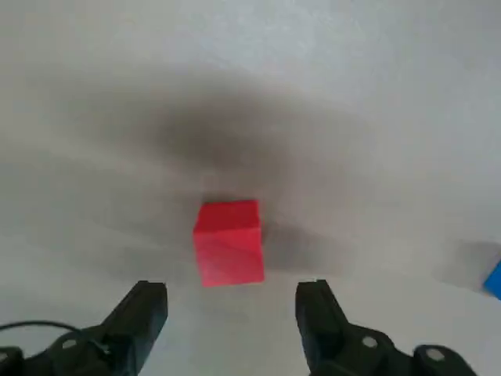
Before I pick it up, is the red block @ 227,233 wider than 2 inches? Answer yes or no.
no
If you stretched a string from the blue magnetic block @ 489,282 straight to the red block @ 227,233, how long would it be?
~7.6 inches
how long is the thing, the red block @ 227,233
My estimate is 1.9 inches.
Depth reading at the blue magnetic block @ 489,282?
It's about 8.3 inches away.
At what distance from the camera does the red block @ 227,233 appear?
5.9 inches.
